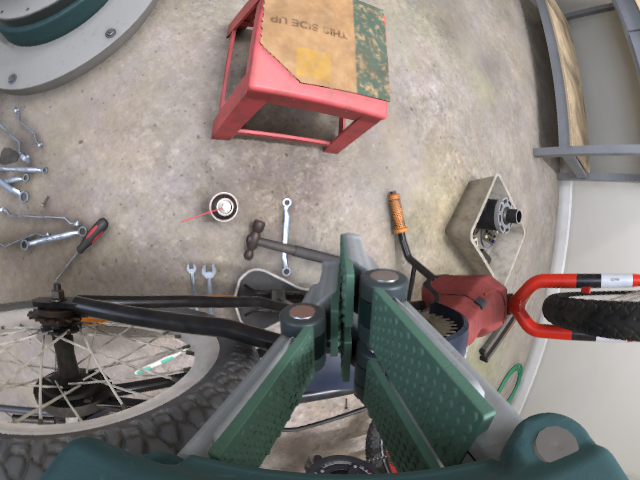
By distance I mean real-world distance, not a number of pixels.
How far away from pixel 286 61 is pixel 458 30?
102.4 cm

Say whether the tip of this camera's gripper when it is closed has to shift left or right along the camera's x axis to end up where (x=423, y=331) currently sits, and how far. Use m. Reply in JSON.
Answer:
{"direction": "right", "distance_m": 0.017}

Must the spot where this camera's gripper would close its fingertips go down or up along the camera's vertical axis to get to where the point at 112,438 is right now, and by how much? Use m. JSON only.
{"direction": "down", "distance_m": 0.071}

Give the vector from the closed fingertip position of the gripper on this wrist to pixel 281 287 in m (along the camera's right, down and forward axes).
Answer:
(-0.101, 0.079, 0.487)

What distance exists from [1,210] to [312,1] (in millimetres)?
765

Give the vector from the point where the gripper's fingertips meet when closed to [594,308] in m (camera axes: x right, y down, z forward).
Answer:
(0.342, 0.058, 0.078)

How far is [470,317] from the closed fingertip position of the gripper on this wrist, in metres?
0.283

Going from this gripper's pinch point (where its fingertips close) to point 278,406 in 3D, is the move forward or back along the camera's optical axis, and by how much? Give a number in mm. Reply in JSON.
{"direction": "back", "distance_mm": 89}

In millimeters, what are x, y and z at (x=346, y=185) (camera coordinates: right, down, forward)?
(69, -141, 746)

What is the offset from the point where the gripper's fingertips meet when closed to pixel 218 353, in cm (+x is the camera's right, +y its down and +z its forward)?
(-11.3, 8.2, 8.9)

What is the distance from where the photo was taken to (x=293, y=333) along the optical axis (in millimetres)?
113

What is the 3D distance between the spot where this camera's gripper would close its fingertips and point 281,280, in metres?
0.498

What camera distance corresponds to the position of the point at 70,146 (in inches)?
17.25

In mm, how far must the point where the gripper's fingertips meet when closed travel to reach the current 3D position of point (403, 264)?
737

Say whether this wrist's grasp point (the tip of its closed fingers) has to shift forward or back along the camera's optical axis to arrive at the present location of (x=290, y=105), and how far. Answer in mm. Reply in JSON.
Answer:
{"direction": "forward", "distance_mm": 290}

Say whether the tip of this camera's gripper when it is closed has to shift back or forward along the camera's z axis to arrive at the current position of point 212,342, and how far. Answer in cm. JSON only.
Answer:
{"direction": "forward", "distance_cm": 12.1}

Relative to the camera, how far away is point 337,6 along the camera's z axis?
0.419m

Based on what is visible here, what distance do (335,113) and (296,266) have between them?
0.373m

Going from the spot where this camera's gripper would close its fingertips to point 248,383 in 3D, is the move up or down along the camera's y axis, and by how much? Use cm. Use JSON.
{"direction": "down", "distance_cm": 1.7}

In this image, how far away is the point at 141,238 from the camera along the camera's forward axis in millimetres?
539
